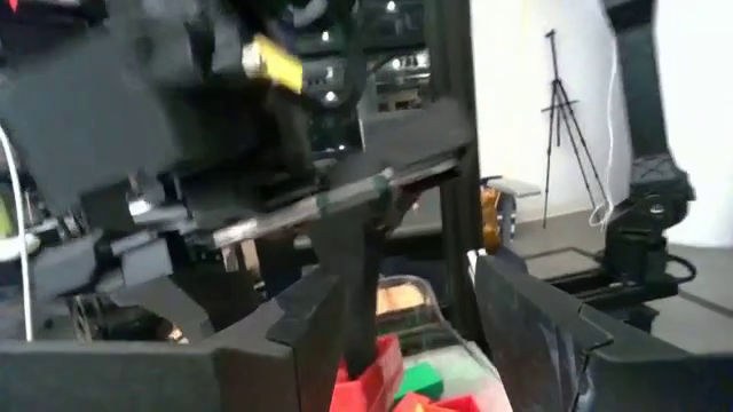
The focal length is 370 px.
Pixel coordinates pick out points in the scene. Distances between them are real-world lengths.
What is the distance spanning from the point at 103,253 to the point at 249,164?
0.070 meters

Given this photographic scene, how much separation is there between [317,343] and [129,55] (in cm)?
8.2

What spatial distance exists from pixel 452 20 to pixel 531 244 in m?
2.622

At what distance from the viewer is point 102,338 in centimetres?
35.2

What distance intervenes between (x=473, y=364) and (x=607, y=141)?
339.1 centimetres

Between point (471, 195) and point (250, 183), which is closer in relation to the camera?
point (250, 183)

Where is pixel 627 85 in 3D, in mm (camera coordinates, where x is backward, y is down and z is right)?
(-440, -150, 308)

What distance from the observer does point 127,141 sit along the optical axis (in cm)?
9.5

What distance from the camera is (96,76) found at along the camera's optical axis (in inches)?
3.61

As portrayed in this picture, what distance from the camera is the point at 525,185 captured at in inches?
56.60

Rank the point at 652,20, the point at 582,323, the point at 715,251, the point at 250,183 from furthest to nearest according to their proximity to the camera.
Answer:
the point at 715,251, the point at 652,20, the point at 250,183, the point at 582,323

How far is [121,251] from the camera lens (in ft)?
0.478

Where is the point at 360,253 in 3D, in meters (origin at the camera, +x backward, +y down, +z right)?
(-0.146, 0.017, -0.004)

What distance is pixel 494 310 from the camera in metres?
0.091

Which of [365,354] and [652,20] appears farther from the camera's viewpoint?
[652,20]

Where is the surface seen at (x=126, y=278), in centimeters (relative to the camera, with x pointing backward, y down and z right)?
(-14.3, 2.7, -9.5)

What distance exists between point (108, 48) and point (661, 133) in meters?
0.531

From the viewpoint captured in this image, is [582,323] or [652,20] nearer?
[582,323]

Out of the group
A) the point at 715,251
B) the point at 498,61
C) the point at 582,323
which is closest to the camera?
the point at 582,323

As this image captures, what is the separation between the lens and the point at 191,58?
89 millimetres

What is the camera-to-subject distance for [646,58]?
1.406 feet

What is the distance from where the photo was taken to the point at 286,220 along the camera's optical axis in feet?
0.482

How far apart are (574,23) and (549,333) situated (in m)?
3.597
